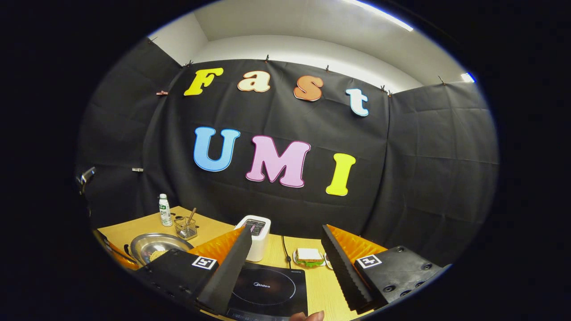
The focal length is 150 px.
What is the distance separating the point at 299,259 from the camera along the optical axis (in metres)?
0.48

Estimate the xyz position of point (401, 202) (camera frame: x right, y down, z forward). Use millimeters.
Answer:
(870, 332, 797)

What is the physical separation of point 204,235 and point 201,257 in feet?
2.44

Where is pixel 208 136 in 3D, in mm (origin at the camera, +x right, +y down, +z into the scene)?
(-554, -221, 902)

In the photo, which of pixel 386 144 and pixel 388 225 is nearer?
pixel 388 225

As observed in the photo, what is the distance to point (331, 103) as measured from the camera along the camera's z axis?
99.9cm

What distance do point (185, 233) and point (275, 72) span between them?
1392 millimetres

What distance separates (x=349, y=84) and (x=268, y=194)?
1.27 m

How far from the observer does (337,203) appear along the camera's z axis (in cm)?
96.3

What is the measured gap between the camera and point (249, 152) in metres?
0.93

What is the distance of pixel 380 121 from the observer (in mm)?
1033

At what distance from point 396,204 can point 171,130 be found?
6.140ft

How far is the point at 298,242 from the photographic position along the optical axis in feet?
2.30

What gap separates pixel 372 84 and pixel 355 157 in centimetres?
99.0

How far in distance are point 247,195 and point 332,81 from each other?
1.25m

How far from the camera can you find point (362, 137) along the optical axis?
1004 mm

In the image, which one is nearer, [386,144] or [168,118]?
[168,118]

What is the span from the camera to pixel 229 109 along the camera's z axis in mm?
922

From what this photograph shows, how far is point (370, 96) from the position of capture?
3.446ft

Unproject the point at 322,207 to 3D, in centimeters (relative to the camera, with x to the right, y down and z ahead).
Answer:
(25.6, 35.3, 95.5)
